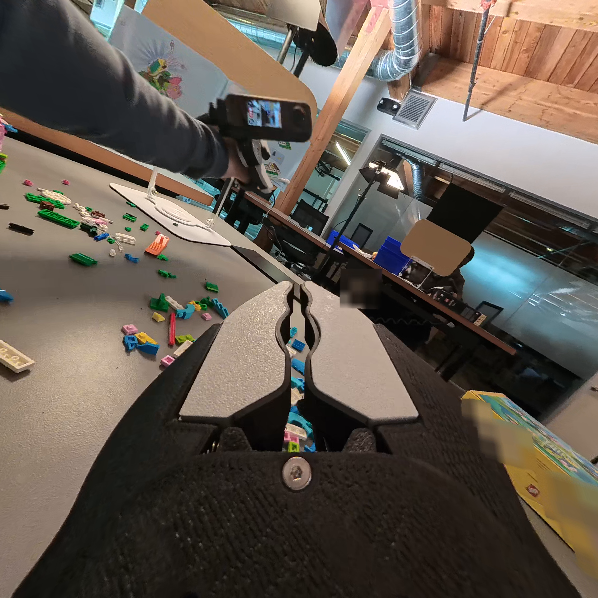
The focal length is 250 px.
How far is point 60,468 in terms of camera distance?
0.114 metres

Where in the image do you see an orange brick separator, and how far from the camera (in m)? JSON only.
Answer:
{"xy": [157, 244], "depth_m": 0.368}

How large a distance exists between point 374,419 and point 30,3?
29.1 centimetres

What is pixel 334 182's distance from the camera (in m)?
4.240

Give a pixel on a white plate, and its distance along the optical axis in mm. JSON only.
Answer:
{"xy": [14, 356], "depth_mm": 139}

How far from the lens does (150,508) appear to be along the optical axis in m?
0.044

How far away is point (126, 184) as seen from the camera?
1.893 feet

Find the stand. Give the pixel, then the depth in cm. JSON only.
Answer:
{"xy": [181, 213], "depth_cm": 56.6}

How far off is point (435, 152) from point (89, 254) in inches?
166.37

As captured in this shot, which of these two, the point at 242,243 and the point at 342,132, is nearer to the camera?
the point at 242,243

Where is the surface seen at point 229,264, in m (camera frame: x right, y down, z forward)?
(-0.132, -0.064, 0.474)

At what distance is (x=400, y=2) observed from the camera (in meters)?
2.011

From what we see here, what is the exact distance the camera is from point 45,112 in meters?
0.189

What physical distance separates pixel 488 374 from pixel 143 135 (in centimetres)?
426.8

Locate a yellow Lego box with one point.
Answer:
[533, 453]

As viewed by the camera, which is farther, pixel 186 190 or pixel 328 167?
pixel 328 167

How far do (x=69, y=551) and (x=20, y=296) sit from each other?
0.705 feet

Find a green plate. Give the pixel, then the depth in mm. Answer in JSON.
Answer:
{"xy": [58, 218], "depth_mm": 288}

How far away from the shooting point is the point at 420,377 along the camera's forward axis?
0.241 ft

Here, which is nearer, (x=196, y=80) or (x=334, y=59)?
(x=196, y=80)

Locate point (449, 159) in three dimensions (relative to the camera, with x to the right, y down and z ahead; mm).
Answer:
(1996, -1851, 3333)

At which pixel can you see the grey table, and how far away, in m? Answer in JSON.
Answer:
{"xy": [64, 420], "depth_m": 0.130}

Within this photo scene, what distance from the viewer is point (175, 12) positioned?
17.63 inches
